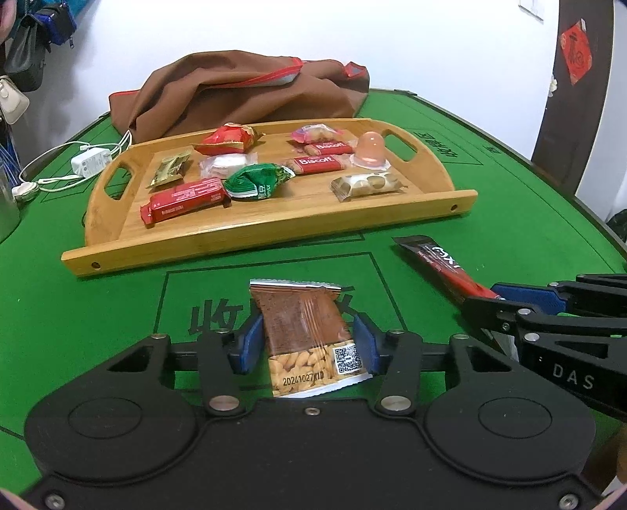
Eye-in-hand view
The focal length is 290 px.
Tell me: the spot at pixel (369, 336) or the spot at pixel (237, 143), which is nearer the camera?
the spot at pixel (369, 336)

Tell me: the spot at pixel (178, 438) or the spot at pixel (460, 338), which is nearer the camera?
the spot at pixel (178, 438)

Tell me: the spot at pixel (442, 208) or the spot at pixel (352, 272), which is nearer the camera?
the spot at pixel (352, 272)

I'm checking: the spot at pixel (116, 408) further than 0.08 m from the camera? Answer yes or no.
no

